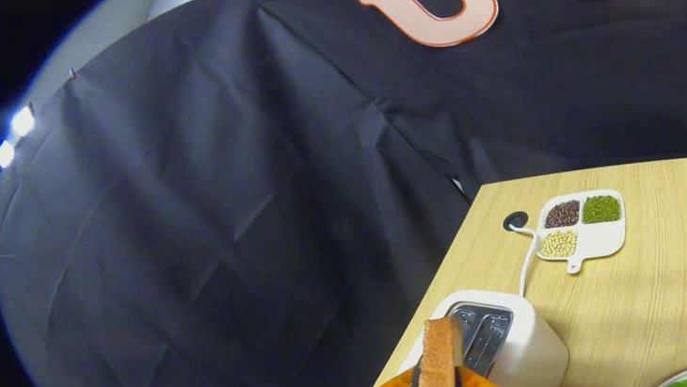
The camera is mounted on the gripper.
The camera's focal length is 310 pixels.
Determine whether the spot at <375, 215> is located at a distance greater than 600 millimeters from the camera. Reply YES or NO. YES.
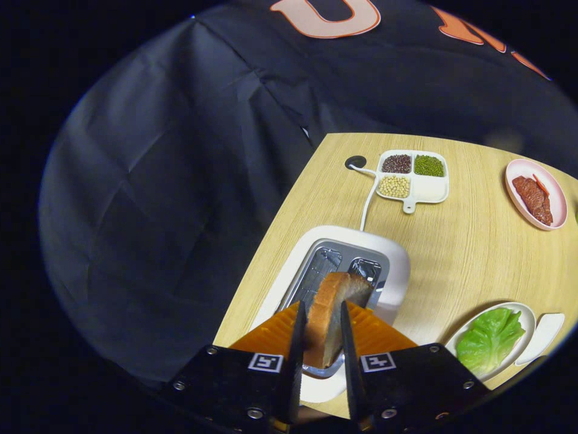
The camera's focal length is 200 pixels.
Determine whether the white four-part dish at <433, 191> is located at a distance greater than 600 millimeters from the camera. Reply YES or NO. NO.
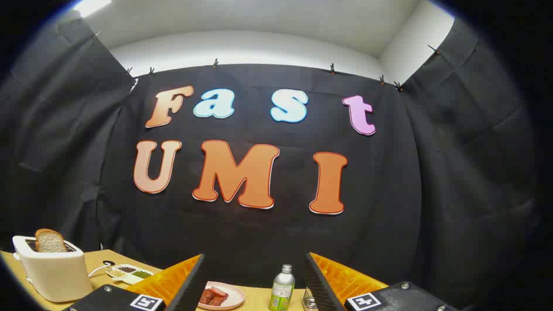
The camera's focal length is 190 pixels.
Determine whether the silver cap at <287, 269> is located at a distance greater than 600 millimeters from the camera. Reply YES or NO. NO.
